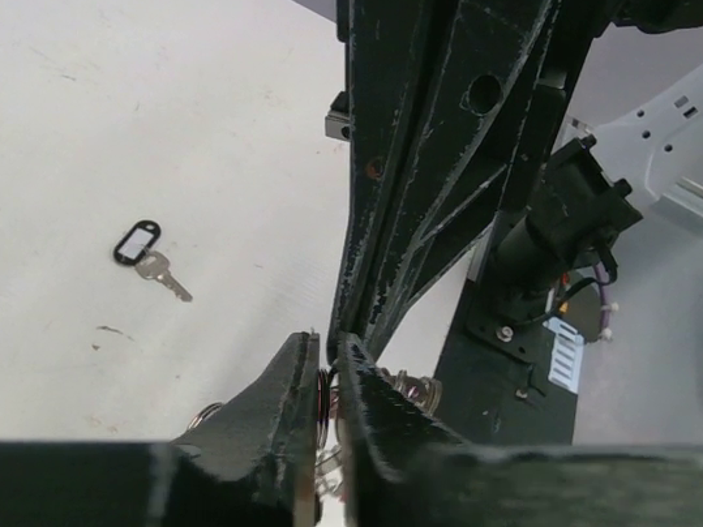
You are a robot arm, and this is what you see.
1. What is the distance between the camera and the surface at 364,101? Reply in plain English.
Looks like 14.2 cm.
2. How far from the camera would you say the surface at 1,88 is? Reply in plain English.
Looks like 47.9 cm.
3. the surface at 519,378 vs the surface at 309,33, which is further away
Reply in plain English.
The surface at 309,33.
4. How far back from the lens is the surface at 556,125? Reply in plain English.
I'd say 17.2 cm.
